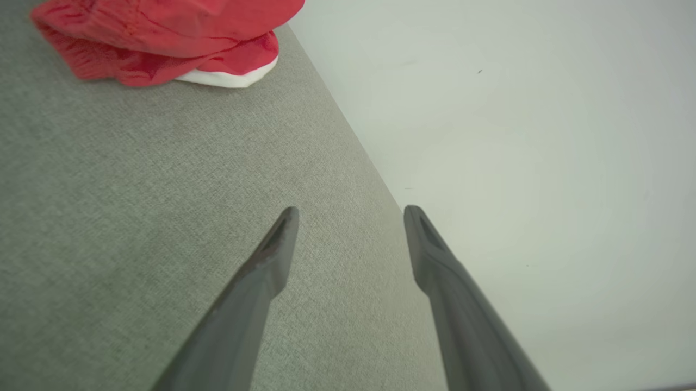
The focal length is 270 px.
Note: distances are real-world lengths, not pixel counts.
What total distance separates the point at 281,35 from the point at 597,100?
2.076 ft

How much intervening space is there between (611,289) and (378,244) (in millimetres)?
893

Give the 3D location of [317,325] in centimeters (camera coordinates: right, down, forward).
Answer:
(-2.3, 9.2, 20.3)

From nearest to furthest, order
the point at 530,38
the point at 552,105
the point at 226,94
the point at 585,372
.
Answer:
the point at 226,94
the point at 530,38
the point at 552,105
the point at 585,372

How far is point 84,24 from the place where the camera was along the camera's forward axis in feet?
0.30

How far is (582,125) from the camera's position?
548mm

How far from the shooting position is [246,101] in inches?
8.71

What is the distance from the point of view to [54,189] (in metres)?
0.11

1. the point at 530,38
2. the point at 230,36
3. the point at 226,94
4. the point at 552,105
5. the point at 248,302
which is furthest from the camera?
the point at 552,105

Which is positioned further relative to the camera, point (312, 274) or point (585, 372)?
point (585, 372)

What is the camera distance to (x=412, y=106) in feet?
1.90

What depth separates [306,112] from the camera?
1.000 feet

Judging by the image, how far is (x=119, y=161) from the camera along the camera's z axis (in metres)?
0.13

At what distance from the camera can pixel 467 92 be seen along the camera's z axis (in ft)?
1.80

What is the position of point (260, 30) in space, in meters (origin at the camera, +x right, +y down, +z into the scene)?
(-0.066, -0.135, 0.196)

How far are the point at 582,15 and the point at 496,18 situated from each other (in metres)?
0.15

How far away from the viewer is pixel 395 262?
1.169 ft

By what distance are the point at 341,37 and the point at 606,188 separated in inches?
27.91

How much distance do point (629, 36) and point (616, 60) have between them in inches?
1.72

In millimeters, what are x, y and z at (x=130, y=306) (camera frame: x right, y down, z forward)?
(-102, 47, 119)

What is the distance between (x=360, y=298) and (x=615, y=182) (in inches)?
28.56

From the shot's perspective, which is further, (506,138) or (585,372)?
(585,372)

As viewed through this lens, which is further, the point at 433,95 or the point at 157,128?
the point at 433,95
